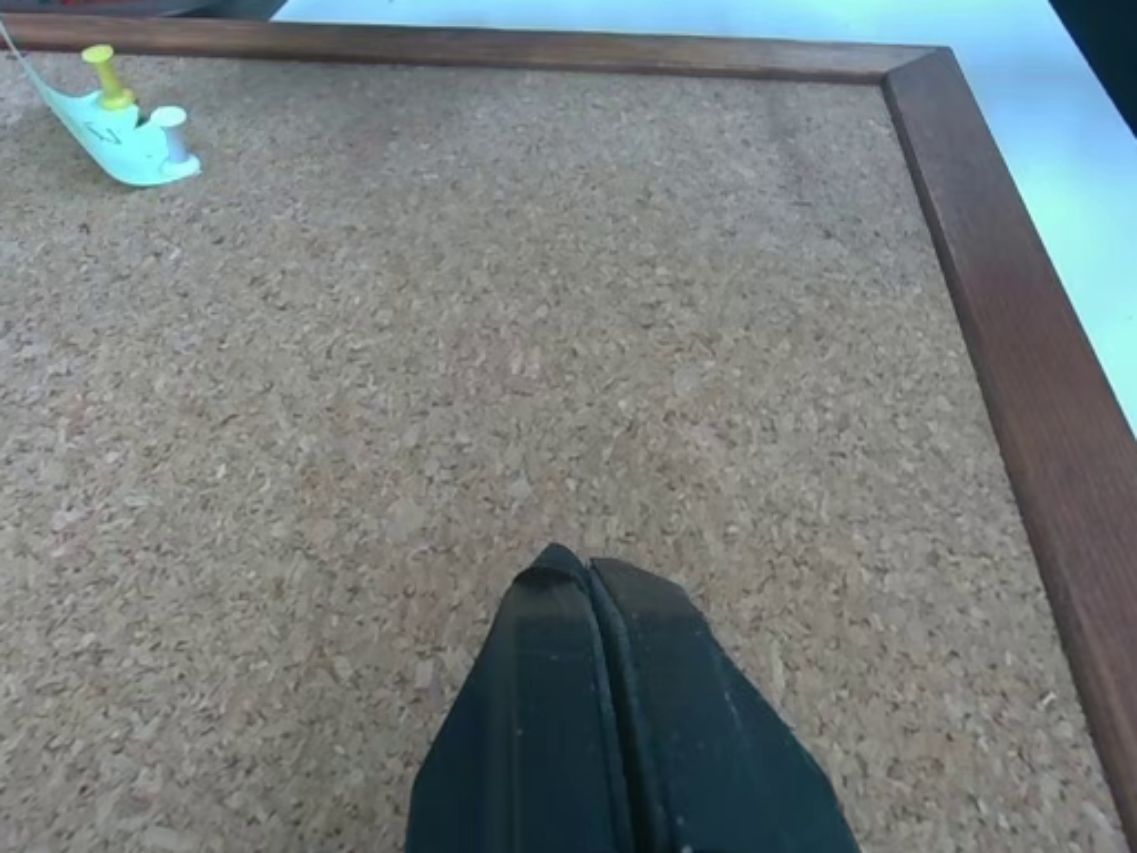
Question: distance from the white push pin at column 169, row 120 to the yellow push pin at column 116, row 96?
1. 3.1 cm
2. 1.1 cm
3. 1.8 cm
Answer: 1.

